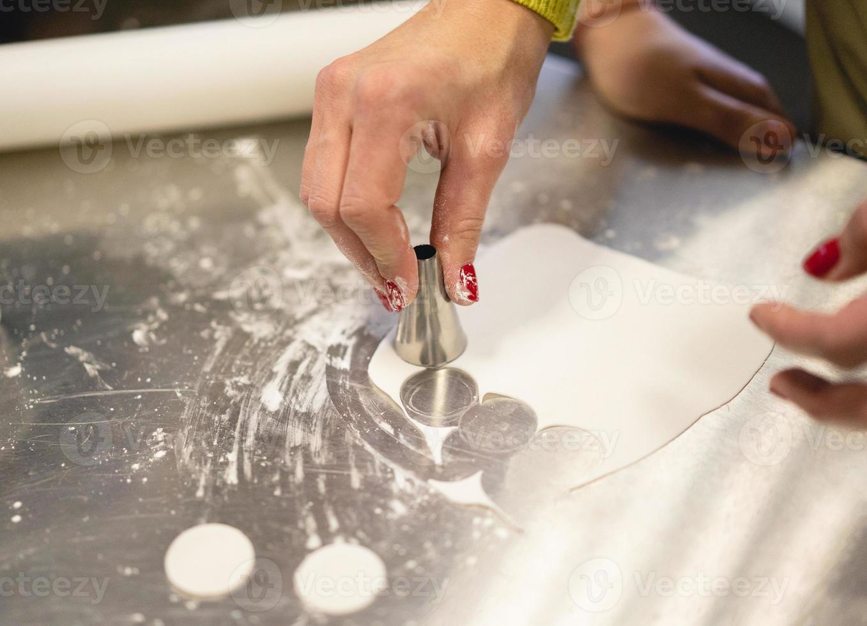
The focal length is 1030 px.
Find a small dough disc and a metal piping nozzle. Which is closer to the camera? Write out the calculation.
Small dough disc: pixel (340, 579), depth ≈ 32.6 cm
Metal piping nozzle: pixel (429, 318), depth ≈ 38.1 cm
Comparison: 32.6 < 38.1
Closer: small dough disc
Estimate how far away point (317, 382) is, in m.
0.391
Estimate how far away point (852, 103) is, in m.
0.466
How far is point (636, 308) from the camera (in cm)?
40.8
